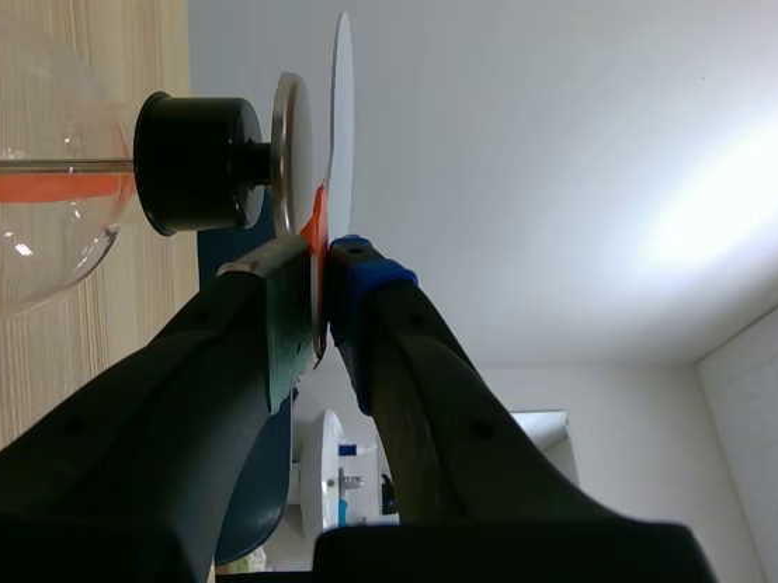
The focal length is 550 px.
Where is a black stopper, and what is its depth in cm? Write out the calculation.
Pixel: (201, 153)
Edges: (202, 99), (202, 228)
Size in the image = 228 - 99 = 129 px
Actual size: about 3.5 cm
Distance = focal length * actual size / size in the image = 550 * 3.5 / 129 = 14.9 cm
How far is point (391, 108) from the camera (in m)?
1.227
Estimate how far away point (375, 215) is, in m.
1.584
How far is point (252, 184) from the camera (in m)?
0.150
